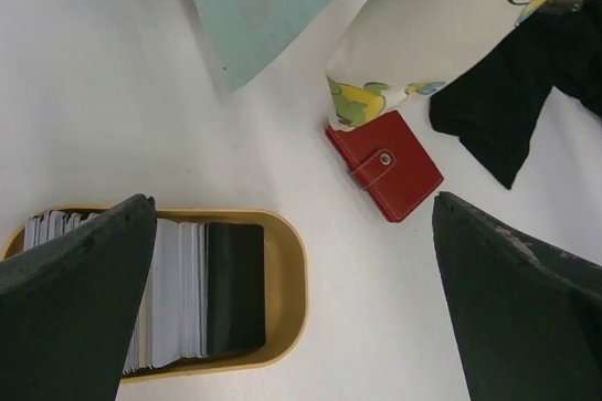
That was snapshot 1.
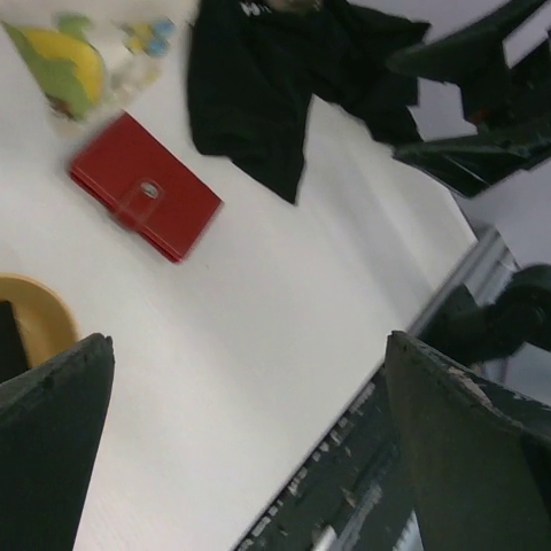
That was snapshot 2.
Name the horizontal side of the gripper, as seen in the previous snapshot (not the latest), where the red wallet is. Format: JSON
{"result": "right"}
